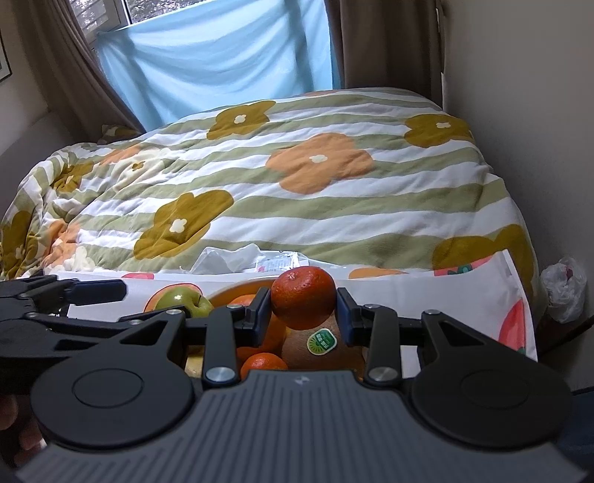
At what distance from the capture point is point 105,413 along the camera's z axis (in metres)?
0.04

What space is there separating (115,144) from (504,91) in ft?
5.64

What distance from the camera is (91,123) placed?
130.1 centimetres

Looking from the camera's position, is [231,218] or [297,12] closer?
[231,218]

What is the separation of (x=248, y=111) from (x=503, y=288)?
1065 millimetres

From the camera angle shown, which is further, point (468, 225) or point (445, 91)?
point (445, 91)

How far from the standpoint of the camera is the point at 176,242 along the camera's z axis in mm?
646

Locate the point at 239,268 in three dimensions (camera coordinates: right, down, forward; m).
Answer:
(-0.109, 0.071, 0.486)

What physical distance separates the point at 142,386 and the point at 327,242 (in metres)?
0.51

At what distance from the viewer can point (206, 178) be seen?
78.6cm

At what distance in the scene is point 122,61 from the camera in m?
1.13

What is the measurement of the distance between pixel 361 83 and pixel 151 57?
3.750 ft

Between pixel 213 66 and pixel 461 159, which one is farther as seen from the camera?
pixel 213 66

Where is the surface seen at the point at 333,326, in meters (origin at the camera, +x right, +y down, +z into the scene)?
(0.025, 0.074, 0.198)

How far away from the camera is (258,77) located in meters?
1.30

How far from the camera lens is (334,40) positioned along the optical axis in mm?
1075

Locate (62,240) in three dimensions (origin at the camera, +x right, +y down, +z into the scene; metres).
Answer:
(-0.894, 0.049, 0.753)

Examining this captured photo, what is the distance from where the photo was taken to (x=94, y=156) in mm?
1084

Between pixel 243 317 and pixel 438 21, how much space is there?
1317mm

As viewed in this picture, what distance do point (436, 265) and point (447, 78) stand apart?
0.99m

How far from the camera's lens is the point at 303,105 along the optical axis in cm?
98.6

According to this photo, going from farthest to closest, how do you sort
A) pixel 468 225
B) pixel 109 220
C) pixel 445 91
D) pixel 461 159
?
pixel 445 91, pixel 109 220, pixel 461 159, pixel 468 225

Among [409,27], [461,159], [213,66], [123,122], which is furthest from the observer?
[123,122]
